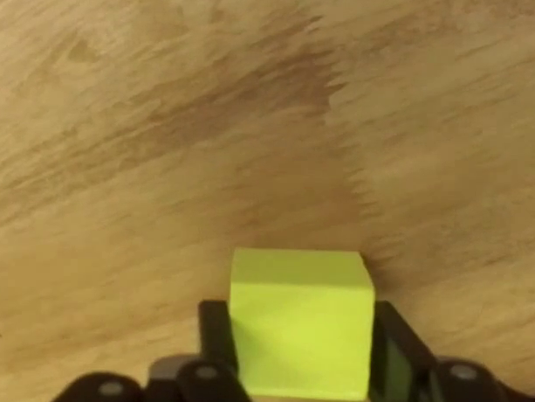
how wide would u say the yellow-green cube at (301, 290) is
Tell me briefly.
1.3 inches, roughly.

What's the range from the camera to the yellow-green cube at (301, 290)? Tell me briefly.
It's about 6.1 inches away.

